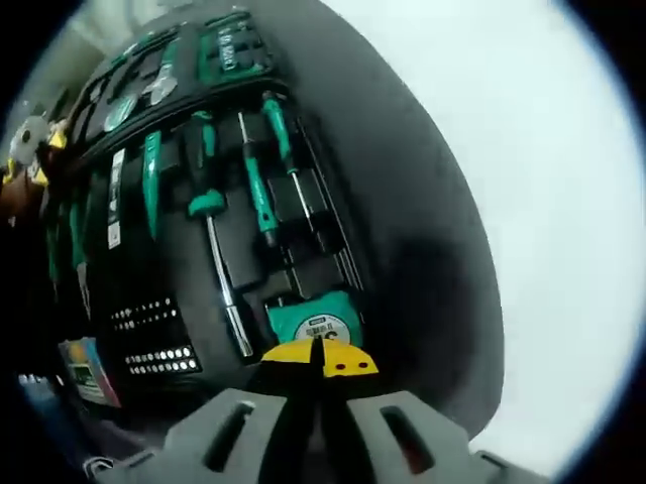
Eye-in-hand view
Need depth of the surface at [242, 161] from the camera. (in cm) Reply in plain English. The surface at [242, 161] sits 14.4cm from the camera.
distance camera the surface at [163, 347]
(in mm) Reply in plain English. From the viewpoint of this photo, the surface at [163, 347] is 107mm away.
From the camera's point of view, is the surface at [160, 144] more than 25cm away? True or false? False
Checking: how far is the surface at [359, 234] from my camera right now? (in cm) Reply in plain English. The camera sees the surface at [359, 234] at a depth of 14.8cm.
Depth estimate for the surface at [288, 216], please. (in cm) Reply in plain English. The range from the camera to the surface at [288, 216] is 14.2cm.
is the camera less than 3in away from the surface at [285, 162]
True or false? False
